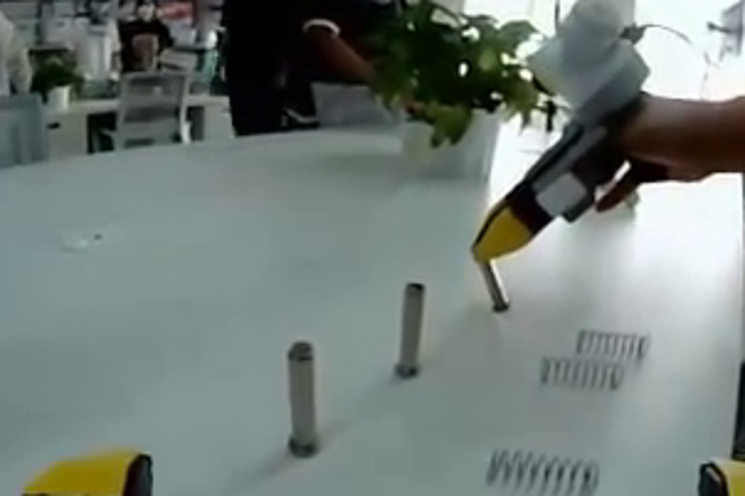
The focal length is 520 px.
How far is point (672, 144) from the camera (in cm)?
31.6
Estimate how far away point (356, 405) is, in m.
0.273
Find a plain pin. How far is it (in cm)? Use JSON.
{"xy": [408, 366], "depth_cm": 30.2}
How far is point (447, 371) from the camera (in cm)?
31.7
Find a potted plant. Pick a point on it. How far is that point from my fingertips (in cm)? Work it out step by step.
Where the fingertips would meet: pixel (453, 469), depth ~ 11.6 cm
Potted plant: pixel (452, 70), depth ~ 86.0 cm
Ahead = object depth - fingertip depth = 86.0 - 11.6 = 74.4 cm
Right of the fingertips ~ 2.1 cm
Down from the fingertips ~ -32.0 cm
Straight-line distance = sqrt(ahead**2 + right**2 + down**2) = sqrt(74.4**2 + 2.1**2 + (-32.0)**2) = 81.0 cm
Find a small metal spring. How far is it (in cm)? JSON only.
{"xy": [534, 475], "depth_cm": 22.8}
